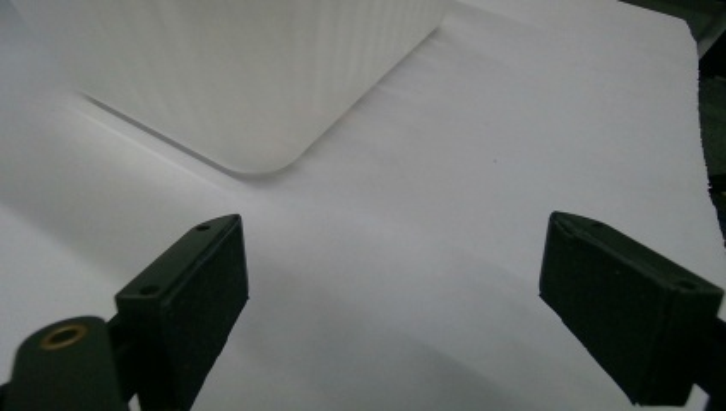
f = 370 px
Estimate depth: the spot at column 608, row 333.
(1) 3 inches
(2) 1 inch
1
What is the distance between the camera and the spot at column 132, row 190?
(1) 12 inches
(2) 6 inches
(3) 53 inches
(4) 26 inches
2
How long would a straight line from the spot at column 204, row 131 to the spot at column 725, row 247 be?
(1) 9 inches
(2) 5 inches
1
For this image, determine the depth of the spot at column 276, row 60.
5 inches.
